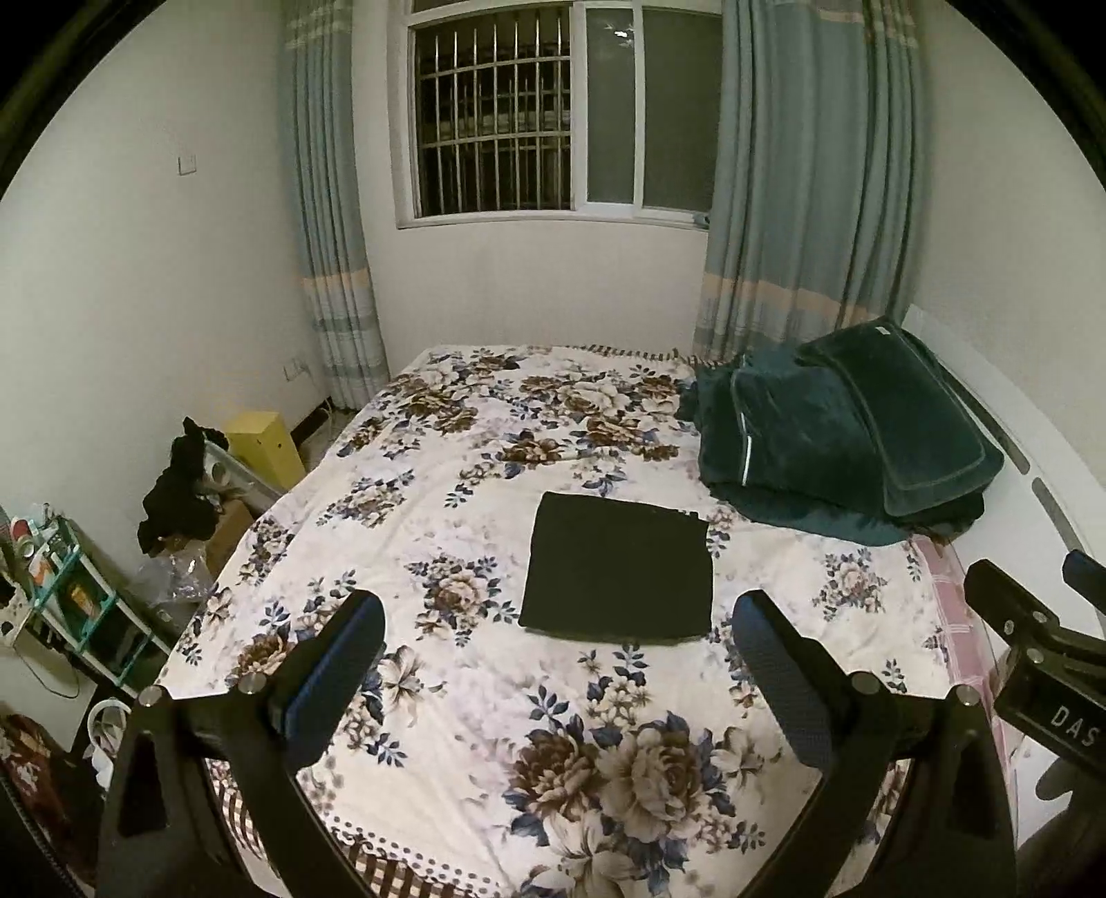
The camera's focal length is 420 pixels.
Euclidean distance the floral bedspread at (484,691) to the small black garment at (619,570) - 29.5cm.
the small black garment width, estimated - 31.5cm.
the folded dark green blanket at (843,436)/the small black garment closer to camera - The small black garment.
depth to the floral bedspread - 58.8cm.
